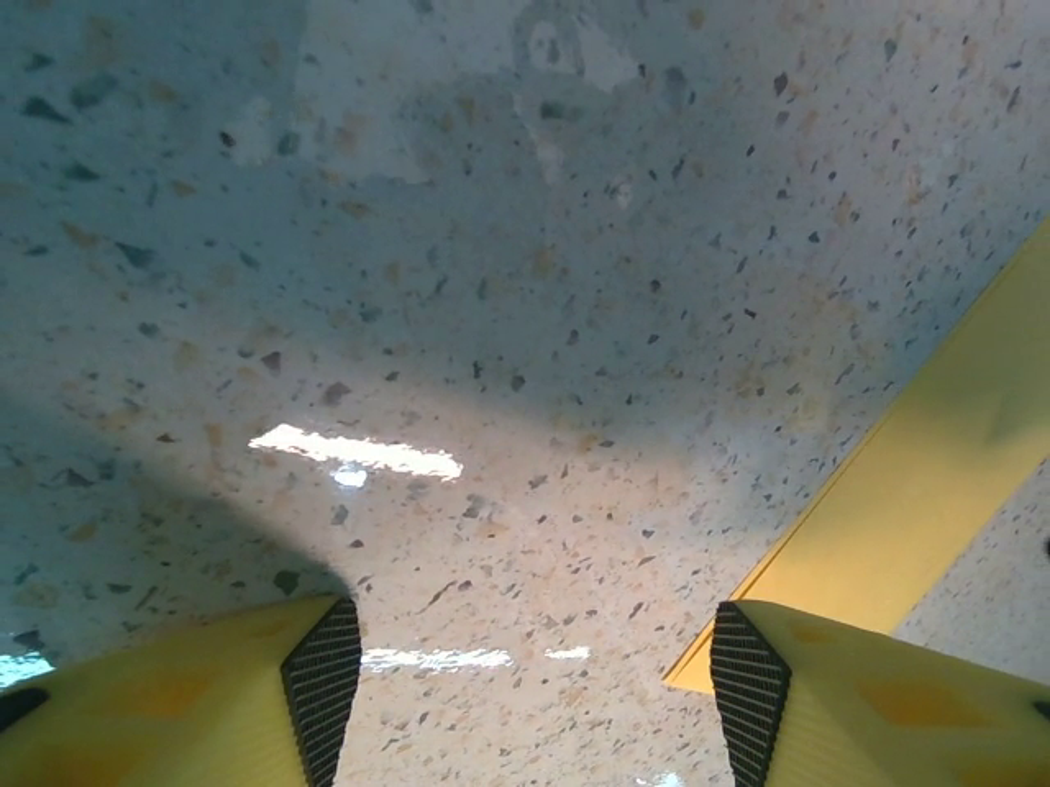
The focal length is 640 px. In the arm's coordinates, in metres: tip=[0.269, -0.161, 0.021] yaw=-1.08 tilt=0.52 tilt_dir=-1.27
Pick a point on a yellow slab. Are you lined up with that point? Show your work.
Yellow slab: pixel (963, 433)
Spot straight below the gripper: (494, 566)
Offset right in the picture ≈ 0.131 m
Offset up in the picture ≈ -0.018 m (as if seen from straight overhead; perspective puts the point's pixel above the landing spot)
Picture right, in the arm's axes = (cos(yaw), sin(yaw)) = (cos(-1.08), sin(-1.08)) = (0.471, -0.882)
Picture up, in the arm's axes = (-sin(yaw), cos(yaw)) = (0.882, 0.471)
Move = offset right · picture right + offset up · picture up = 0.131 · (0.471, -0.882) + (-0.018) · (0.882, 0.471) = (0.046, -0.124) m
Target = tip + move = (0.269, -0.161) + (0.046, -0.124) = (0.315, -0.285) m
Distance to move = √(0.046² + (-0.124)²) = 0.132 m
Lined up (within 0.02 m)? 0.132 ≥ 0.02, so no
